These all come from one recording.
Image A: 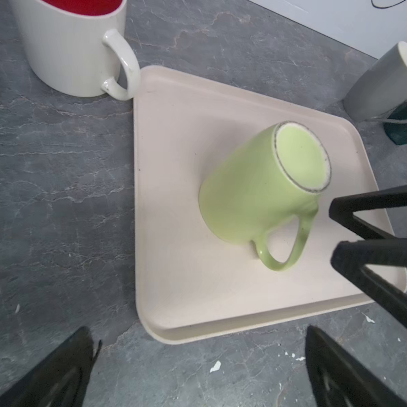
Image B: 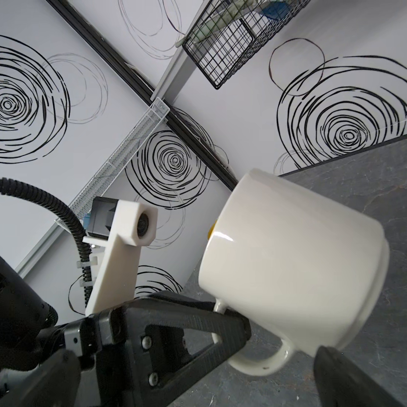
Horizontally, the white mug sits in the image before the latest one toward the left.
